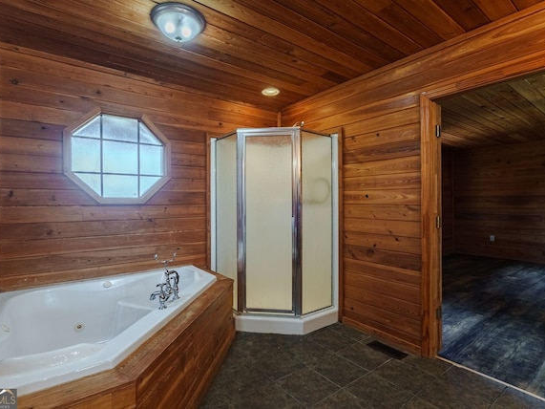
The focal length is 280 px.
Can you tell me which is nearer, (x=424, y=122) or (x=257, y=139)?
(x=424, y=122)

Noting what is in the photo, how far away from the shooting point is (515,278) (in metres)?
4.35

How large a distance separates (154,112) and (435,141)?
2362mm

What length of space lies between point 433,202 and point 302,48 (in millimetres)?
1467

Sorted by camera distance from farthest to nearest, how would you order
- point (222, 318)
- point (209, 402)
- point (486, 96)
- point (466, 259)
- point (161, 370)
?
point (466, 259) → point (486, 96) → point (222, 318) → point (209, 402) → point (161, 370)

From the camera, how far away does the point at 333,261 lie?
2.77 metres

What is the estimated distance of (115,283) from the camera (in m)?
2.21

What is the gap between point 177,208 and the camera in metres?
2.68

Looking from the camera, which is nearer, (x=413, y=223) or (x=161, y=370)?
(x=161, y=370)

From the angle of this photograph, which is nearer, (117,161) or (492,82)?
(492,82)

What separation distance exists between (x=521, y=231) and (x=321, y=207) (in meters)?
5.18

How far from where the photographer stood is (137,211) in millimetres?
2457

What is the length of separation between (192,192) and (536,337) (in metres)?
3.28

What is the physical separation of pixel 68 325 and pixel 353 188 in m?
2.48

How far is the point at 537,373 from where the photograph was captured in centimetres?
196

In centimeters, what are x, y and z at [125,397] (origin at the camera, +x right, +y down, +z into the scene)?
(-53, 69, 99)

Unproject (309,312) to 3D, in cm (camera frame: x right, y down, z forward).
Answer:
(33, 98, 259)

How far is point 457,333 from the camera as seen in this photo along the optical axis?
8.32 feet

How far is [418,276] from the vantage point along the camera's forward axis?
2.17m

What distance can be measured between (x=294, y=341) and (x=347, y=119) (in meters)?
2.01

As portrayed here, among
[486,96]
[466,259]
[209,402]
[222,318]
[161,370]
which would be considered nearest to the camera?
[161,370]

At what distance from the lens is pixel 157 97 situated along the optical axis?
101 inches

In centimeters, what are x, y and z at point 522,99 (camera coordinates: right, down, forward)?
(267, -112, 314)
